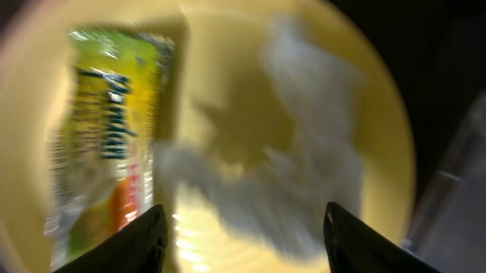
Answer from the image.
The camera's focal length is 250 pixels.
The approach-axis offset between the TCP and the yellow plate at (222, 113) is 0.04 metres.
Centering the claw on the yellow plate at (222, 113) means moving it 0.01 metres to the left and 0.03 metres up.
